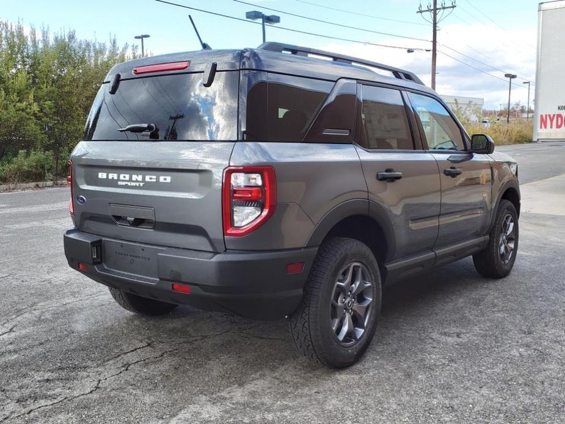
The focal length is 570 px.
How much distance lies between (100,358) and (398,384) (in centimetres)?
190

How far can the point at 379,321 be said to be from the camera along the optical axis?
175 inches

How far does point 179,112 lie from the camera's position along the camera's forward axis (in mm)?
3311

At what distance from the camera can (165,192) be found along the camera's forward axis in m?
3.21

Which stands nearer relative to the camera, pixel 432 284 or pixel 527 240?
pixel 432 284

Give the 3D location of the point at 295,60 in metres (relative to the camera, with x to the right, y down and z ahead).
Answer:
(0.08, -0.93, 3.45)

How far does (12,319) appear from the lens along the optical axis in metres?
4.43

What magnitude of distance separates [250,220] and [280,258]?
0.27 metres

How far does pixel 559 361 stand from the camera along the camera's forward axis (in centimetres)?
362

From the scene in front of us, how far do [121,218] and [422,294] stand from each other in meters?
2.97

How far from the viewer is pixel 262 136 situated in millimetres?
3100

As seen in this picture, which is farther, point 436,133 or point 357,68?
point 436,133

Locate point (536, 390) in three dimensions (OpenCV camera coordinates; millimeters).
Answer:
(1447, 1014, 3219)

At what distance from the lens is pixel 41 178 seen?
16.4m

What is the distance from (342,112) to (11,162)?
48.1ft

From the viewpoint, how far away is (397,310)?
473 cm

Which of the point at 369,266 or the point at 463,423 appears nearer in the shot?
the point at 463,423

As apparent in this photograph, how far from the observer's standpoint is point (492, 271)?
18.4ft

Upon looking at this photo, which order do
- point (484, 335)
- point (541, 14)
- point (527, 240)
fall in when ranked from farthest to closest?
point (541, 14), point (527, 240), point (484, 335)

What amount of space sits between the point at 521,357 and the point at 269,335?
170 cm

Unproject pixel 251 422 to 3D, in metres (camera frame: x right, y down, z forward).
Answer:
(-0.15, 1.07, 2.87)

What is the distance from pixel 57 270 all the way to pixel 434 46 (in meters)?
38.6

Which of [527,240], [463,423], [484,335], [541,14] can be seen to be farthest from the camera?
[541,14]
